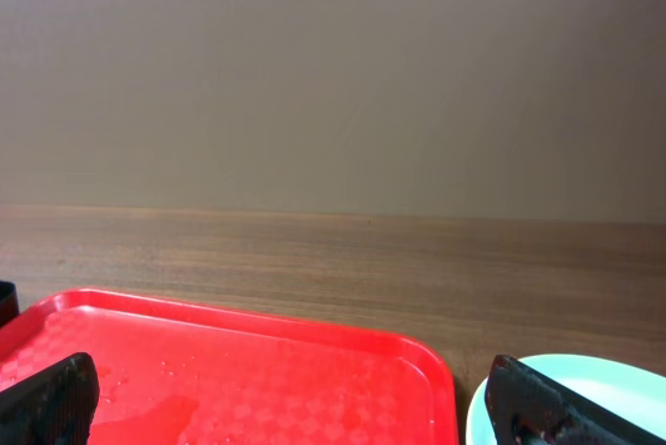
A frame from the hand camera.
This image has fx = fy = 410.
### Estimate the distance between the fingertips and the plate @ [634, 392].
0.317 metres

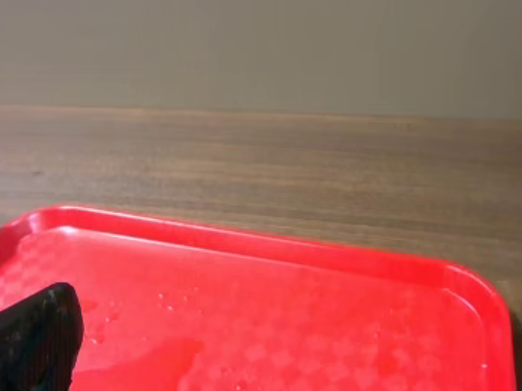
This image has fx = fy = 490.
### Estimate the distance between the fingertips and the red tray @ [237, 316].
0.263 metres

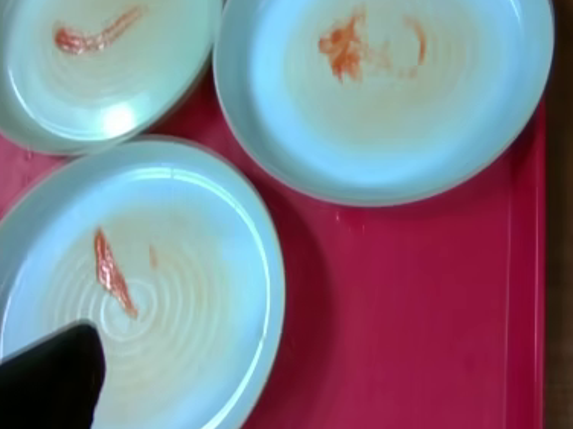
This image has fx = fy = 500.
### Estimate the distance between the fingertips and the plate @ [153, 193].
0.216 metres

